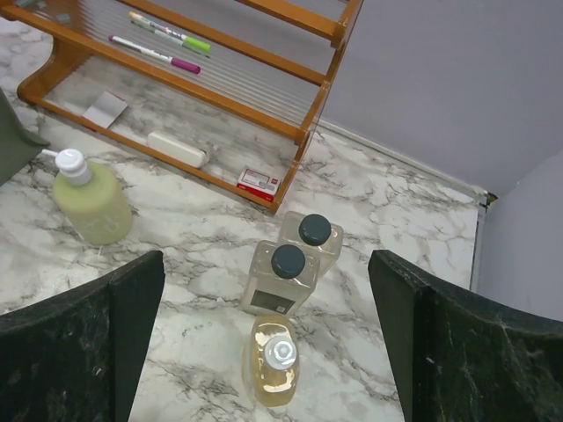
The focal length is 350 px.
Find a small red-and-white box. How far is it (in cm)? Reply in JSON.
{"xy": [259, 184], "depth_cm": 59.2}
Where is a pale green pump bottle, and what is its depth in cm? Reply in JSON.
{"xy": [89, 195], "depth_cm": 42.1}
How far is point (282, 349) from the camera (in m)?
0.314
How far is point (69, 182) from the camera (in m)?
0.411
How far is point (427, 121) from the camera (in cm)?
64.2
